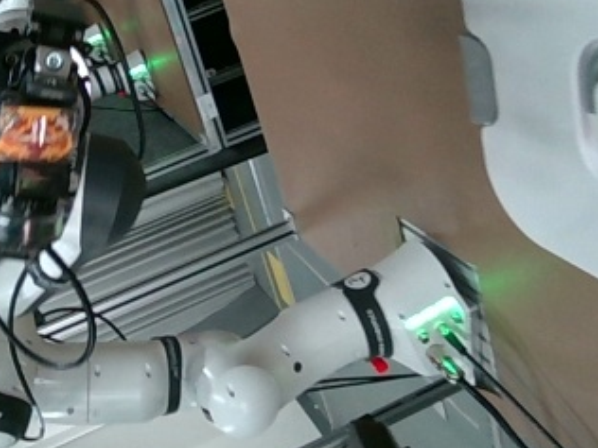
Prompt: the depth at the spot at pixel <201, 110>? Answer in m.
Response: 2.168 m

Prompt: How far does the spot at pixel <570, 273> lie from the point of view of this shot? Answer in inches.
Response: 31.6 in

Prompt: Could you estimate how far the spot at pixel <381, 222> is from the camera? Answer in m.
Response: 1.225 m

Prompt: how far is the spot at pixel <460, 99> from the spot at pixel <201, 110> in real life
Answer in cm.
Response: 142.0 cm

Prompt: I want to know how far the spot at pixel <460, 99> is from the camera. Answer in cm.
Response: 84.4 cm

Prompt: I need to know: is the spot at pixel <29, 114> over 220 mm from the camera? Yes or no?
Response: yes

